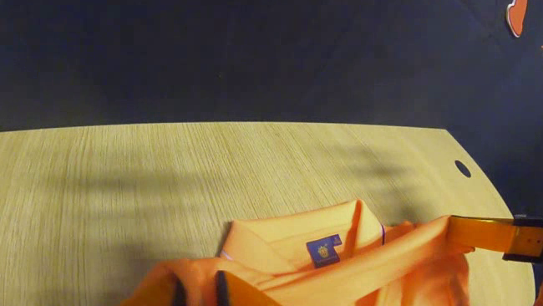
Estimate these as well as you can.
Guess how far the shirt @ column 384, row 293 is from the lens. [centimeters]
20
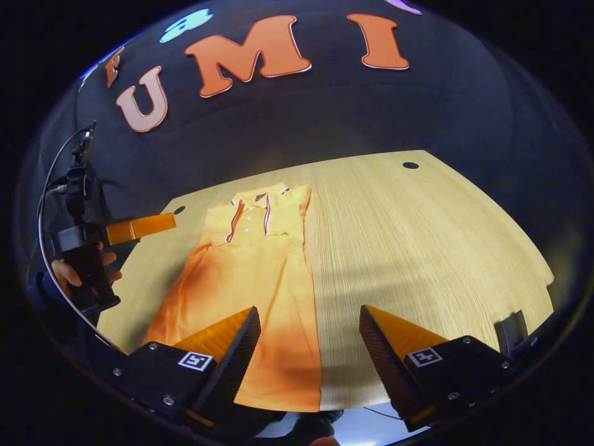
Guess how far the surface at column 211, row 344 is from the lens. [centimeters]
8
